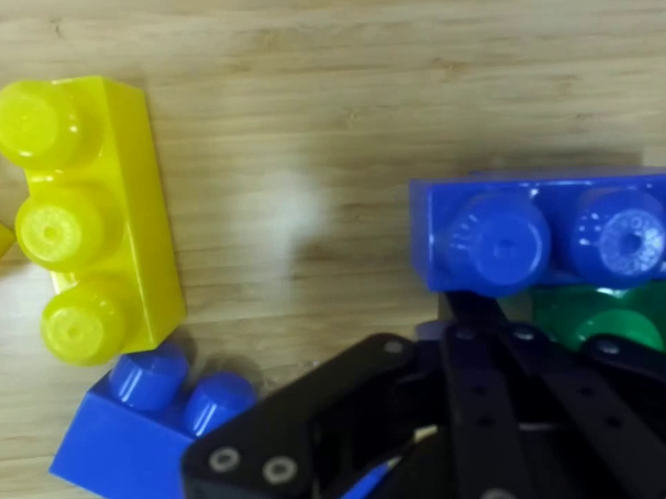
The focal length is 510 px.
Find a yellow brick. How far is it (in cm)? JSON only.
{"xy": [69, 123], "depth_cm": 15.4}
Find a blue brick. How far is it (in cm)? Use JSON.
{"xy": [513, 231], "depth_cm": 13.6}
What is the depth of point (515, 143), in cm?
21.3
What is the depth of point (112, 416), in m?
0.20
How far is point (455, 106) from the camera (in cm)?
20.9
